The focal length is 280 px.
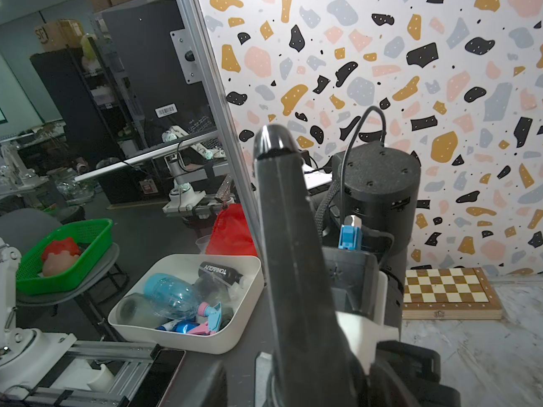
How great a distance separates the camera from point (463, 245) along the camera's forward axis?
673 millimetres

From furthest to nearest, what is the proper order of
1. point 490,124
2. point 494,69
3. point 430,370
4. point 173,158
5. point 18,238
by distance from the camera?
1. point 18,238
2. point 173,158
3. point 490,124
4. point 494,69
5. point 430,370

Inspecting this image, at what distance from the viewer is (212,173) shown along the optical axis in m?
0.842

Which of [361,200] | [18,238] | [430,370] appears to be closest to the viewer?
[430,370]

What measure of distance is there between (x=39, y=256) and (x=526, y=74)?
5.360 feet

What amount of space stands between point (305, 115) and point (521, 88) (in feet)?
1.405

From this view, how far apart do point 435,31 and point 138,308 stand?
3.004 feet

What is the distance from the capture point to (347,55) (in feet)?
1.874

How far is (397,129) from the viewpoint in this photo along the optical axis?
23.74 inches

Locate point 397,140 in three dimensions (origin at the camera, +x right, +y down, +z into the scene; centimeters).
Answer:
(28.5, -13.3, 61.3)

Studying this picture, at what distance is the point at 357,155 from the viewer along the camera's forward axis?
0.217 meters

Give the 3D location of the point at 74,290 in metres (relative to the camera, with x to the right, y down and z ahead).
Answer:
(-0.734, 0.310, 1.131)

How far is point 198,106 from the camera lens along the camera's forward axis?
0.799 meters

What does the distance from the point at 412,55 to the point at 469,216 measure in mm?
379

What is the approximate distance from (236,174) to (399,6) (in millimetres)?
471

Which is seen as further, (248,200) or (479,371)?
(248,200)

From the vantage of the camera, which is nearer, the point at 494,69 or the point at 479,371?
the point at 479,371

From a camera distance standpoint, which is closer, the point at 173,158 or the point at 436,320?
the point at 436,320

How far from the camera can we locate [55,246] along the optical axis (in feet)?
3.899

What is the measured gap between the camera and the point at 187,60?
739 mm

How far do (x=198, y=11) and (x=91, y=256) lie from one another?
0.992 m

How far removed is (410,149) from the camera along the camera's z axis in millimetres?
613

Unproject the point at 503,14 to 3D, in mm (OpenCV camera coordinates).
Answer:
(416, -315, 474)
